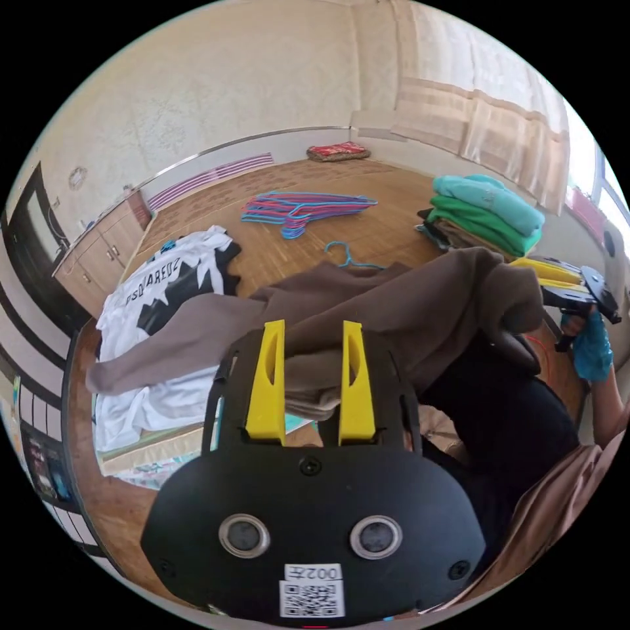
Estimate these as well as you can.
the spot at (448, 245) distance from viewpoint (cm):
49
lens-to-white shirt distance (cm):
50
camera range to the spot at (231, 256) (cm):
56
